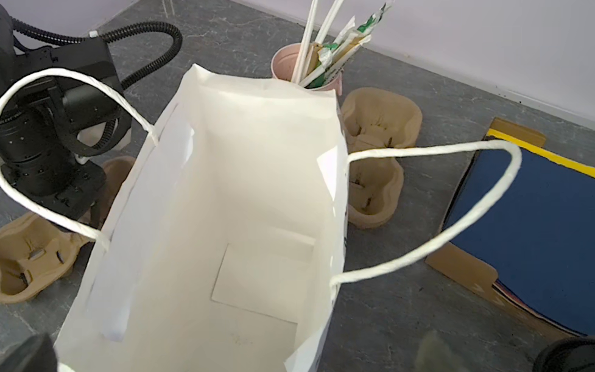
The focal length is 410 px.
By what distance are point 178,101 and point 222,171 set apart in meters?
0.114

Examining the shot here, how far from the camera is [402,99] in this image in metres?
0.602

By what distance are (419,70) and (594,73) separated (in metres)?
0.228

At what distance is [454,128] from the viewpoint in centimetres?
64.5

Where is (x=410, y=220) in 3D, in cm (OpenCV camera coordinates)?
(13.6, 3.6, 55.4)

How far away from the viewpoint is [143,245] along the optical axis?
259mm

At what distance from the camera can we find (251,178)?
0.391m

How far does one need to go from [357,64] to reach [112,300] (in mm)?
598

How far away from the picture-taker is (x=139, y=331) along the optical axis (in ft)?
0.900

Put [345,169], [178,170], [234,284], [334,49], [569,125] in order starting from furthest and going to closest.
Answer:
[569,125]
[234,284]
[334,49]
[178,170]
[345,169]

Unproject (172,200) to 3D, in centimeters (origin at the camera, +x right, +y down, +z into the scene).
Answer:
(-9.2, 0.9, 29.2)

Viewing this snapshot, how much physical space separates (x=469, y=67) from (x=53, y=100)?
646 mm

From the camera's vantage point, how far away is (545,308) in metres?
0.463

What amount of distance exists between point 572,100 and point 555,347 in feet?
1.454

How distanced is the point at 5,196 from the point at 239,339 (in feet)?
1.290

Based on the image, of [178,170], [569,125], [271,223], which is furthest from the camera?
[569,125]

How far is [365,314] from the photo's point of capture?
488mm

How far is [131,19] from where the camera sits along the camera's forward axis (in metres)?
0.801

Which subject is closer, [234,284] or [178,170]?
[178,170]

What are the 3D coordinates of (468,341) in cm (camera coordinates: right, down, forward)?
(16.9, 14.4, 47.9)

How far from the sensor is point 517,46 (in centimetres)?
65.9

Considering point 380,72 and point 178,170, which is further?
point 380,72
